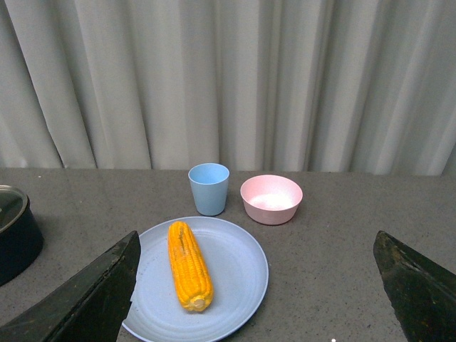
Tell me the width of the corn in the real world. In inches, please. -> 1.8
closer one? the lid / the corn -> corn
